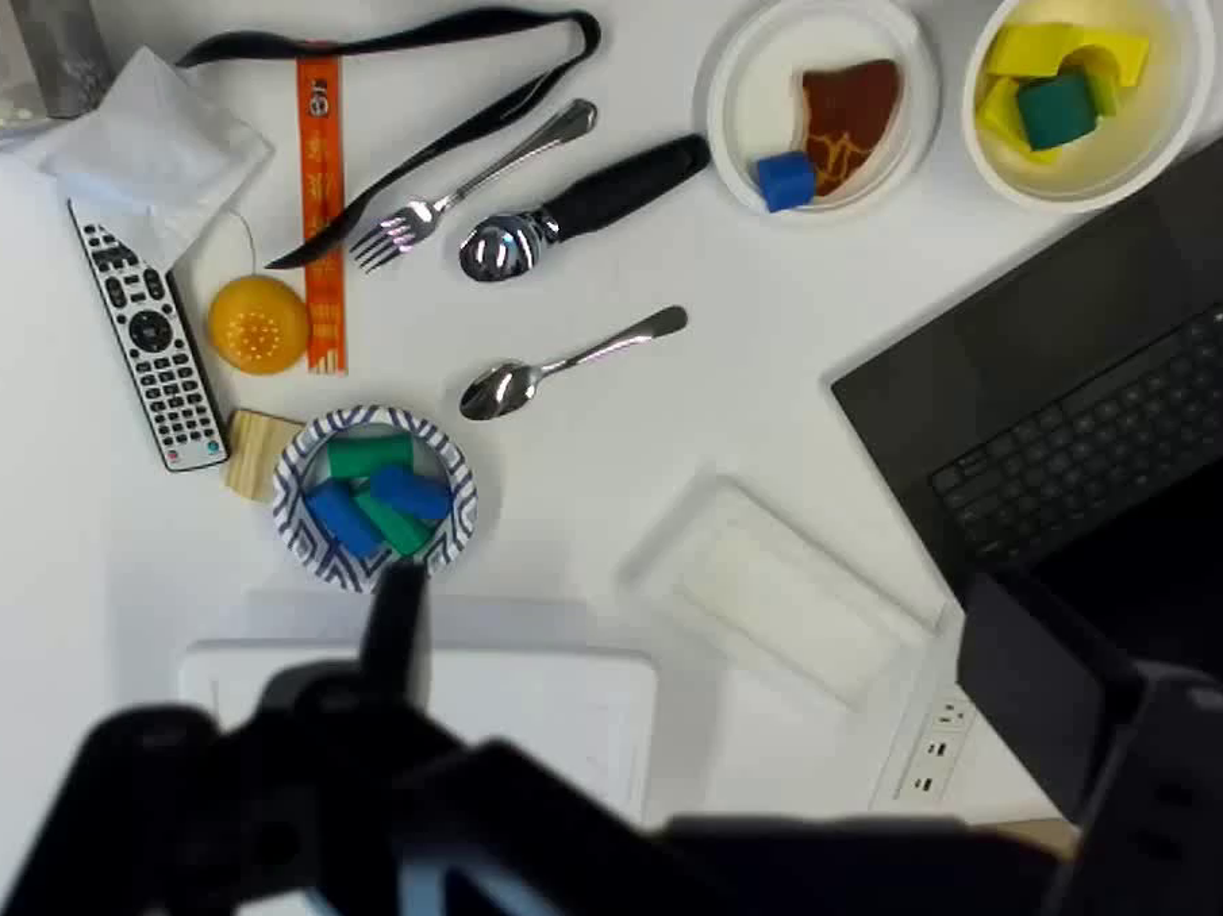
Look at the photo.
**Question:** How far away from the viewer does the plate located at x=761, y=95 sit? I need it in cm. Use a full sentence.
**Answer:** In camera coordinates, the plate located at x=761, y=95 has a depth of 65.9 centimeters.

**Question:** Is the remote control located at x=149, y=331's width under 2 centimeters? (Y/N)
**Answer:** N

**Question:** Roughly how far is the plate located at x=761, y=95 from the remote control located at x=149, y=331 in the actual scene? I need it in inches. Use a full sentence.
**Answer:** From the plate located at x=761, y=95 to the remote control located at x=149, y=331 it is 17.6 inches.

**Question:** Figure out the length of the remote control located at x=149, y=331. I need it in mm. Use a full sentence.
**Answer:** The actual length of the remote control located at x=149, y=331 is close to 169 millimeters.

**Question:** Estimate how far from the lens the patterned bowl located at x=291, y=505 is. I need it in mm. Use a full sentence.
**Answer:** In camera coordinates, the patterned bowl located at x=291, y=505 has a depth of 756 millimeters.

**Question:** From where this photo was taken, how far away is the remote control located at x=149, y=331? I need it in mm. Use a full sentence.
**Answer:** Along the camera's viewing axis, the remote control located at x=149, y=331 is 693 millimeters out.

